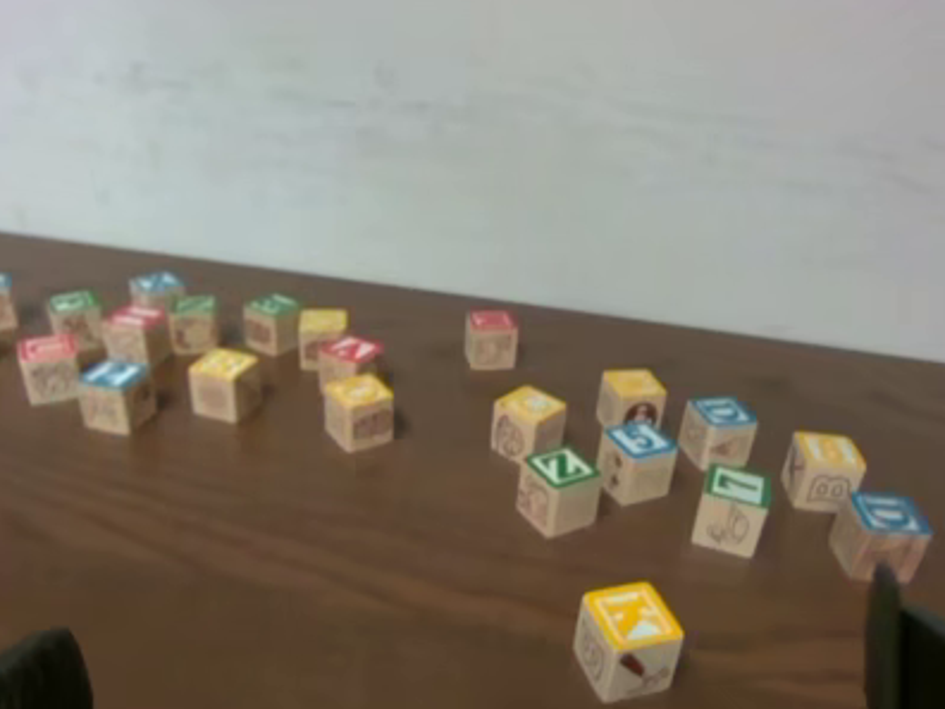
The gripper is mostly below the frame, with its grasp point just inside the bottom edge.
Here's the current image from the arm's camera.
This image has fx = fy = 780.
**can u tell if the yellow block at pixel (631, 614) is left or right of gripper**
Right.

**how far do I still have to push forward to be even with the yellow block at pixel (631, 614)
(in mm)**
170 millimeters.

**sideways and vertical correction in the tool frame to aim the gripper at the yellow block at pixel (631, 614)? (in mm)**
65 millimeters to the right and 128 millimeters down.

